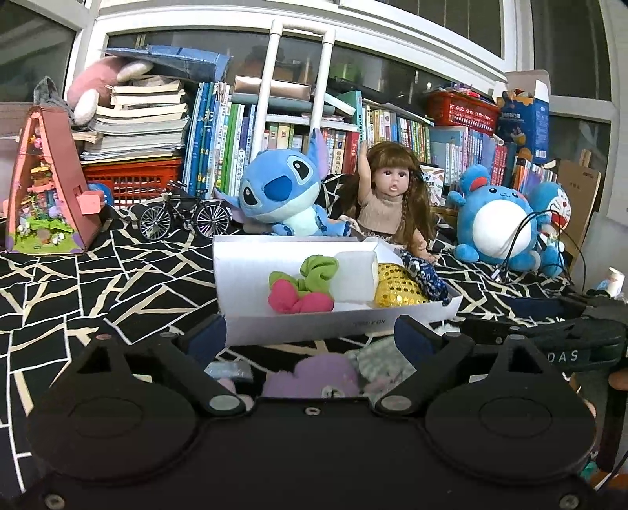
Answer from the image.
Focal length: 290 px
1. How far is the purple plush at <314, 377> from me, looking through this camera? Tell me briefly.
Depth: 19.7 cm.
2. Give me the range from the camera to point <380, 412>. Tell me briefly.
Roughly 5.5 cm.
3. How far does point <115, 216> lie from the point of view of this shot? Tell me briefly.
Roughly 46.6 cm.
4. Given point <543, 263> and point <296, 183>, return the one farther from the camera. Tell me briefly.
Farther: point <543, 263>
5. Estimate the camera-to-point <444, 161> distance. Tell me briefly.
68.3 cm or so.
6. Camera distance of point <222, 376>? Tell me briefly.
Roughly 19.4 cm from the viewpoint.
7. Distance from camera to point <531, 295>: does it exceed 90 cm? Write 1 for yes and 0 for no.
0
